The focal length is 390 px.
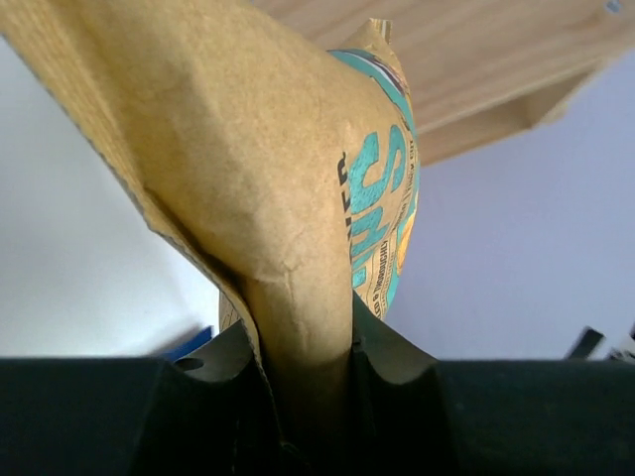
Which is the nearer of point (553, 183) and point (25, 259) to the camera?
point (25, 259)

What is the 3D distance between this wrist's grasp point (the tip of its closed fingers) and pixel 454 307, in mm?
833

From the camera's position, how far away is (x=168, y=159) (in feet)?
0.214

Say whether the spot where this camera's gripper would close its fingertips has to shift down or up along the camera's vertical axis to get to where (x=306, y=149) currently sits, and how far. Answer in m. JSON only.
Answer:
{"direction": "up", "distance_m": 0.038}

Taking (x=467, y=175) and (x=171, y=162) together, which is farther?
(x=467, y=175)

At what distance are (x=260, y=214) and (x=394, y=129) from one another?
0.078 metres

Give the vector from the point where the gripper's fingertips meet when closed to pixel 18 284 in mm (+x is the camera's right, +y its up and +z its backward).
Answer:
(-192, -8, -97)

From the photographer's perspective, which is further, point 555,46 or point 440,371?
point 555,46

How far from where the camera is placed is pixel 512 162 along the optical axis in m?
0.811

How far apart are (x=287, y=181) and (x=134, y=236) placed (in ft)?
1.026

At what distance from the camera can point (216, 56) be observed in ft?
0.209

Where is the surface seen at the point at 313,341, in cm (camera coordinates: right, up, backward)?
(-0.1, -2.1, -8.1)

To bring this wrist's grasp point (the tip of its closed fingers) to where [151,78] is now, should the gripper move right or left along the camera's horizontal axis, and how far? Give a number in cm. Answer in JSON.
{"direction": "left", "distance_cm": 2.4}

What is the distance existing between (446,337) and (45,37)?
971 mm

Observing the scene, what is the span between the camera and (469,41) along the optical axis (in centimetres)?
34.2

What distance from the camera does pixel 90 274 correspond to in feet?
0.964

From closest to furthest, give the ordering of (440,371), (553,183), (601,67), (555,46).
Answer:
(440,371) < (555,46) < (601,67) < (553,183)

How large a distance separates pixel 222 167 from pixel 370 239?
7.9cm

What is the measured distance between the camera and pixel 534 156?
0.793 metres

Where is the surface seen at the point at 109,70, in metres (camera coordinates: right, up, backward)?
(-0.032, 0.026, -0.059)

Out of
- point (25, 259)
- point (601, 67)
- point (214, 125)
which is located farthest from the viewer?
point (601, 67)

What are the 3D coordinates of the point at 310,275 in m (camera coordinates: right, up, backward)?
(-0.002, -0.007, -0.078)

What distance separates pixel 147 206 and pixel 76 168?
0.970 feet

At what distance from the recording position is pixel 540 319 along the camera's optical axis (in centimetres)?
83.9

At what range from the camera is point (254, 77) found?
0.228 feet

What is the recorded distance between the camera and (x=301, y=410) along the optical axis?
3.36 inches

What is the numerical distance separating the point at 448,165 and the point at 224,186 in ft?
2.843
